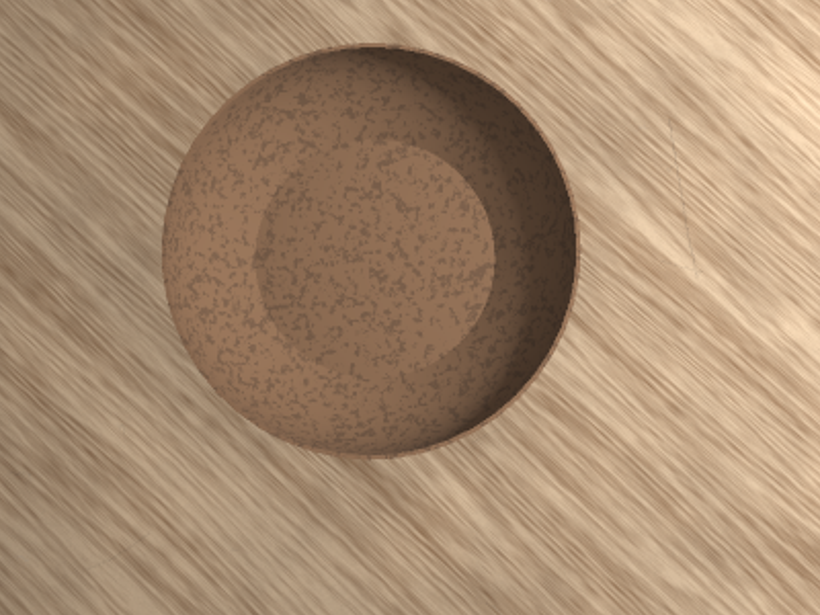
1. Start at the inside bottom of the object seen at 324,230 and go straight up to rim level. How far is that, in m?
0.034
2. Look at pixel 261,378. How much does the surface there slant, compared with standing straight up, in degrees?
39
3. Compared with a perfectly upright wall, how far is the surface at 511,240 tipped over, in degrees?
53
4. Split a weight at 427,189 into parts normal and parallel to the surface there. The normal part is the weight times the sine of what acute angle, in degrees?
90
